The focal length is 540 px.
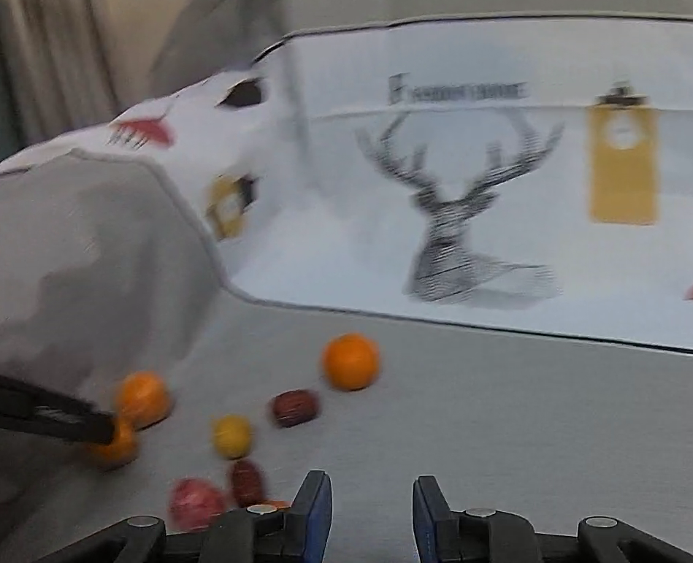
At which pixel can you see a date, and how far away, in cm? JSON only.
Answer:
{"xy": [247, 482], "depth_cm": 28.7}

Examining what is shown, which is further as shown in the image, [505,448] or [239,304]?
[239,304]

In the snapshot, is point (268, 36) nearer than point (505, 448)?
No

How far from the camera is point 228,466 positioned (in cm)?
32.1

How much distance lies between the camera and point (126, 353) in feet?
1.288

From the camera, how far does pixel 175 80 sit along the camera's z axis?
712 millimetres

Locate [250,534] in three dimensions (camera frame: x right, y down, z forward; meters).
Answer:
(-0.017, 0.042, 0.085)

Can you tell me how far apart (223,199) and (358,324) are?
0.168 metres

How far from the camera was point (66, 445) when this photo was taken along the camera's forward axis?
1.129 ft

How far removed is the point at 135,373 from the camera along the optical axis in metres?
0.377

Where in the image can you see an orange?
(115,448)

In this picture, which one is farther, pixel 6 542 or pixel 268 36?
pixel 268 36

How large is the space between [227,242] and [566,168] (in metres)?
0.307

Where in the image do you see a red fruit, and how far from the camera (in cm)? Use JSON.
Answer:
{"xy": [196, 502], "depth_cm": 26.7}

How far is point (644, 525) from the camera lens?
22.8 centimetres

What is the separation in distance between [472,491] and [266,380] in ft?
0.585

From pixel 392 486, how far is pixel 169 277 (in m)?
0.249

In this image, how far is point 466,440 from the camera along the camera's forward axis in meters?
0.307

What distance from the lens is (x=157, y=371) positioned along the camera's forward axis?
1.352ft

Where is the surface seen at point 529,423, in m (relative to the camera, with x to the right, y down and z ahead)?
(0.110, 0.084, 0.309)
